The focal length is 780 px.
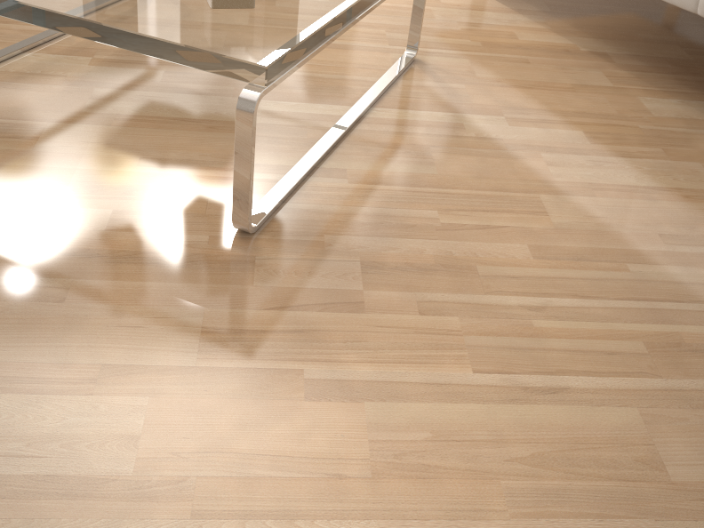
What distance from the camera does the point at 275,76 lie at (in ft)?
3.25

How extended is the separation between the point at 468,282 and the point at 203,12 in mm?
535

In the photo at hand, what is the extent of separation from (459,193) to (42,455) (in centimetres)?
72

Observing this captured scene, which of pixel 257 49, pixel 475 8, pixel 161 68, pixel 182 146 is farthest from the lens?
pixel 475 8

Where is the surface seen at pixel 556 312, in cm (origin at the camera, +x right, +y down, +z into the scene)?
(27, 6, 103)

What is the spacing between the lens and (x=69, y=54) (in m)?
1.51

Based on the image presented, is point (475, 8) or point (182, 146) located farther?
point (475, 8)

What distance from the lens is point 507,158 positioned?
1.35 meters

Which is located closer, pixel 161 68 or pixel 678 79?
pixel 161 68

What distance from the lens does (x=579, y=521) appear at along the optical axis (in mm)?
787

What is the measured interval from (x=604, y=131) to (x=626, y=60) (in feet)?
1.42

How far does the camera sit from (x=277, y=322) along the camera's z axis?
0.96 meters

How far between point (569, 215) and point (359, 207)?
0.33m

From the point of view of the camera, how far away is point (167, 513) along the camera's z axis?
750 mm

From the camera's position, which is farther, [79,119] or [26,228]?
[79,119]

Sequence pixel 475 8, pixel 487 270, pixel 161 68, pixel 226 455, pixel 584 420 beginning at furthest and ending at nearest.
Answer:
pixel 475 8, pixel 161 68, pixel 487 270, pixel 584 420, pixel 226 455

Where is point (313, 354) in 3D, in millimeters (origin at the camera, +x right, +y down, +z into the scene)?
(-44, 102, 926)

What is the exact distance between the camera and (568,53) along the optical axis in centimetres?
180

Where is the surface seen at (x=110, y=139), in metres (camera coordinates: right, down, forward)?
(-0.40, -0.20, 1.27)

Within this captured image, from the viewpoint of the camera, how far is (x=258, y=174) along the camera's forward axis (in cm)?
123

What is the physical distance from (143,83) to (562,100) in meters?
0.84

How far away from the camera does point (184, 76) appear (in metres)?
1.48

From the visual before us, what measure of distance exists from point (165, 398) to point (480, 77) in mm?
1054
